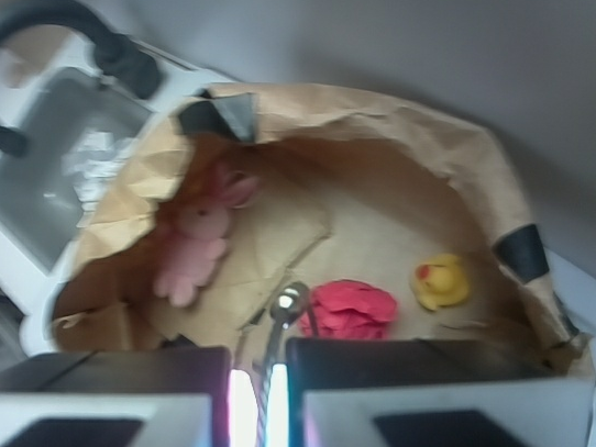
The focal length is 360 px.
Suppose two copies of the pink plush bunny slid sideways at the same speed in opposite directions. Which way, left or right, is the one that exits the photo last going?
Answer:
right
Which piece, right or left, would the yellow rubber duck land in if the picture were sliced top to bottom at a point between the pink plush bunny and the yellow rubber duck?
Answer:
right
